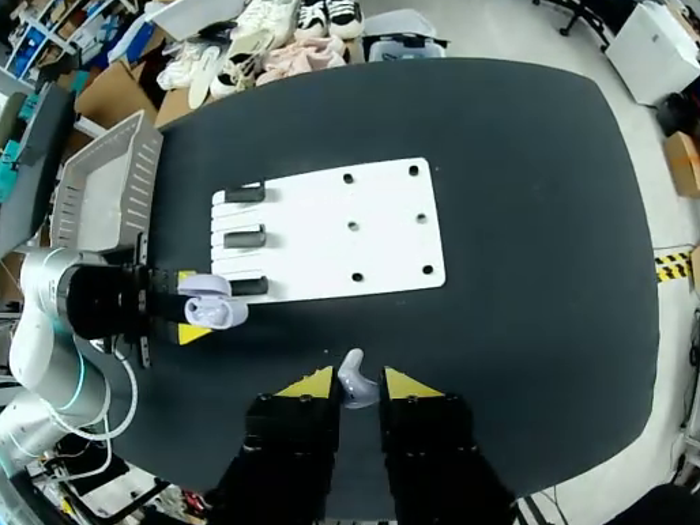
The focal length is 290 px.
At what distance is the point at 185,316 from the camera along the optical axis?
0.213 meters

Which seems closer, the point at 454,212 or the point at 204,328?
the point at 204,328

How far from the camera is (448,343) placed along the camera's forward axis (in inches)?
12.42

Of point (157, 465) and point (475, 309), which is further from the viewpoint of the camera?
point (157, 465)

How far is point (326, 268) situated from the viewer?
340 millimetres

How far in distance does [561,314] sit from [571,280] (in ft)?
0.154

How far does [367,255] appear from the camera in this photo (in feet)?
1.094

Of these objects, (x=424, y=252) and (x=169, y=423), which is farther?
(x=169, y=423)

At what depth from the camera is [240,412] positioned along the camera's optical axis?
1.143 feet

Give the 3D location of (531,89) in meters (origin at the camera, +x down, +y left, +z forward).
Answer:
(-0.276, -0.285, 0.326)

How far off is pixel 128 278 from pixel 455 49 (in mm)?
1673

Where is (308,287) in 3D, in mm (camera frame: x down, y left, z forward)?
(30, 50, 341)

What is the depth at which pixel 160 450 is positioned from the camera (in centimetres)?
36.8

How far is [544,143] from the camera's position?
12.45 inches

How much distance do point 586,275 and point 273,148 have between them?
0.472m

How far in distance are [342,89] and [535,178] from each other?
0.304 meters

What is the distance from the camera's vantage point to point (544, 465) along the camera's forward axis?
0.270m
